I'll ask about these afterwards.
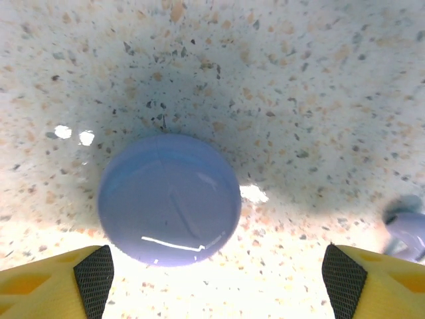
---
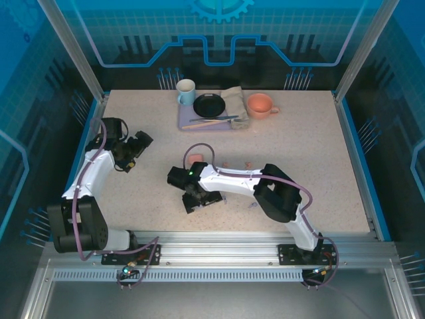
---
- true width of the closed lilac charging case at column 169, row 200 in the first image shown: 4.9 cm
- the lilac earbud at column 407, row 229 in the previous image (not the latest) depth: 10.4 cm
